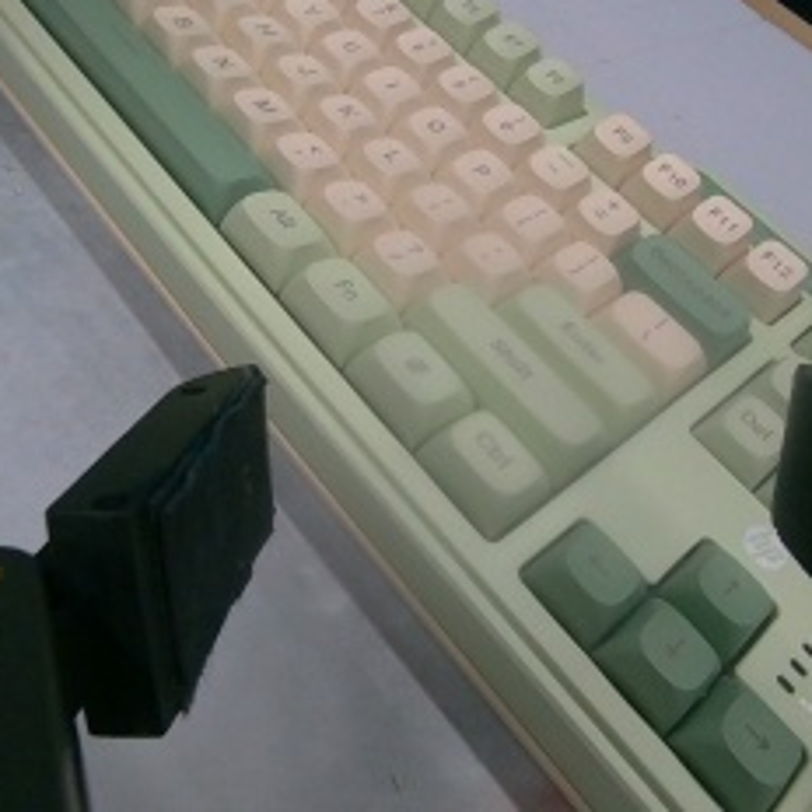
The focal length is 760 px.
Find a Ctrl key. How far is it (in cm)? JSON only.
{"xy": [477, 460], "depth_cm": 14.6}
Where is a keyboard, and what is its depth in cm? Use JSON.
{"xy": [530, 316], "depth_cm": 17.1}
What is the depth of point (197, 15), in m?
0.20
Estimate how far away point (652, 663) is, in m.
0.13
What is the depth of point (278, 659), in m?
0.14
